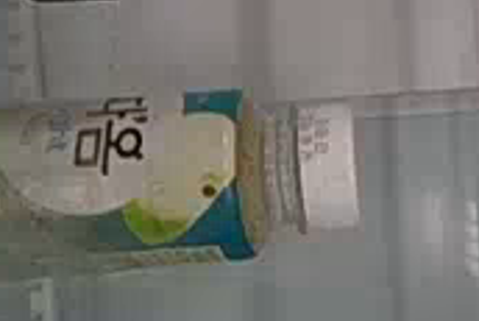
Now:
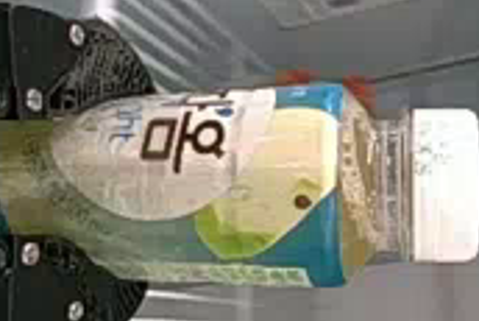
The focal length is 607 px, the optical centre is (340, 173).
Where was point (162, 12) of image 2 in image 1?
out of view
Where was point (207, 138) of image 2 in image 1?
moved
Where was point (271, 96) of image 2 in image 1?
moved
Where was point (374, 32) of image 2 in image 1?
out of view
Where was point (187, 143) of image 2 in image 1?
moved
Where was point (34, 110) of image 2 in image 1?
moved
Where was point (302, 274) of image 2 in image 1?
moved
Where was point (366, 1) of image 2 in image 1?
out of view
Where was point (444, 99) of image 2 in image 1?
out of view
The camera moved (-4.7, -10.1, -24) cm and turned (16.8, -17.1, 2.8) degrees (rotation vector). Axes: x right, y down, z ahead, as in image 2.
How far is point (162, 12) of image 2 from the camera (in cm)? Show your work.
In image 1: out of view, so can't triangulate
Estimated depth ≈ 43.6 cm
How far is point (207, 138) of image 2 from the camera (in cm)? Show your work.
In image 1: it moved, so can't triangulate
Estimated depth ≈ 14.5 cm
